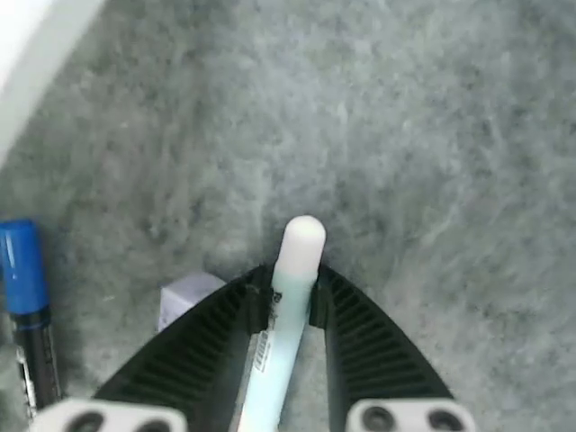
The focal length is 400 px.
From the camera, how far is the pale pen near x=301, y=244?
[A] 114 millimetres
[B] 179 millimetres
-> A
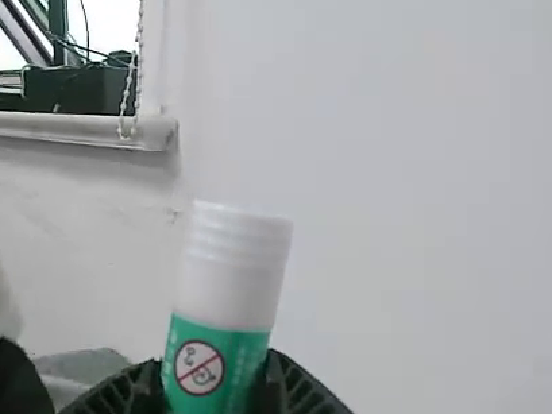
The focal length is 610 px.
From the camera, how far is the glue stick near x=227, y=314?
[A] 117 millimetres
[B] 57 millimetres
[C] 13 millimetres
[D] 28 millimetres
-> A
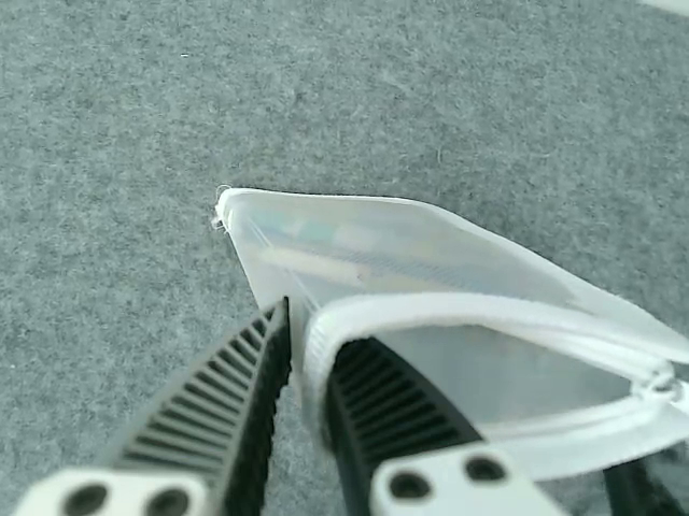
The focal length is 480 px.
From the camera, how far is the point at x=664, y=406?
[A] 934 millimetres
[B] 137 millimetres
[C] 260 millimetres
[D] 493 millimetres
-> B
